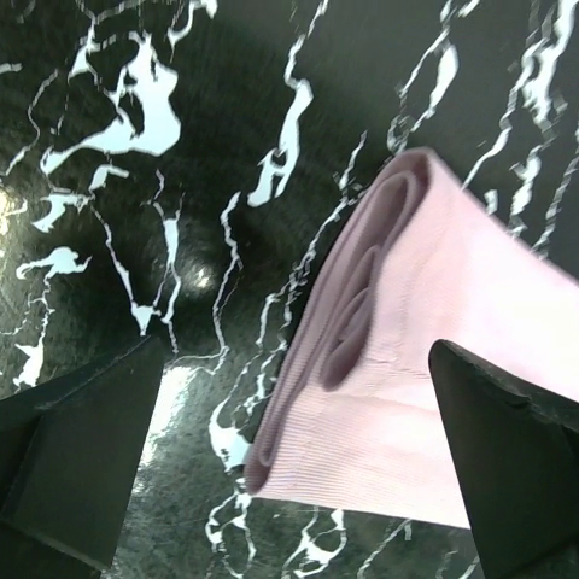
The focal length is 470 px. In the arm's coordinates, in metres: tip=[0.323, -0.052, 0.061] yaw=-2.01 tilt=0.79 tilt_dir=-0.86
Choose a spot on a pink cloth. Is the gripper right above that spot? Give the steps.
Pink cloth: pixel (422, 270)
Going straight down, the gripper lands at: (250, 321)
Gap right in the image: about 0.062 m
Gap up in the image: about 0.023 m
Image right, in the arm's axes = (cos(yaw), sin(yaw)) = (cos(-2.01), sin(-2.01)) = (-0.425, -0.905)
Image up, in the arm's axes = (-sin(yaw), cos(yaw)) = (0.905, -0.425)
Move = gap right * image right + gap up * image up = 0.062 * (-0.425, -0.905) + 0.023 * (0.905, -0.425) = (-0.006, -0.066) m
Target = tip + move = (0.323, -0.052) + (-0.006, -0.066) = (0.317, -0.118) m
Length of the move = sqrt((-0.006)^2 + (-0.066)^2) = 0.066 m
Lined up (within 0.02 m)? 0.066 >= 0.02, so no
